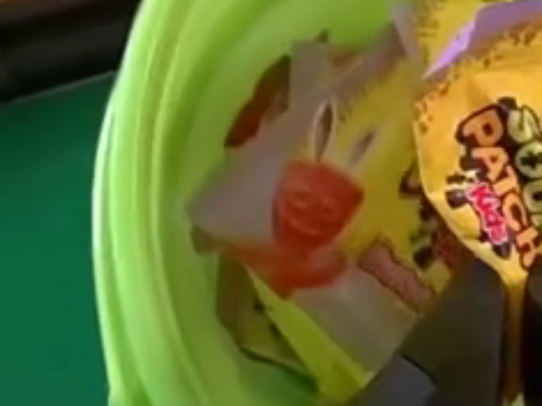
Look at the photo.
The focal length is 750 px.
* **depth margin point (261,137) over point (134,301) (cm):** 5
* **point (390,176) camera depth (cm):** 15
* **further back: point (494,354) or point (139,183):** point (139,183)
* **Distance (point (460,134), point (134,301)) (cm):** 5
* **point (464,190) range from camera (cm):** 11
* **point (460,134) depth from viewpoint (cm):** 12
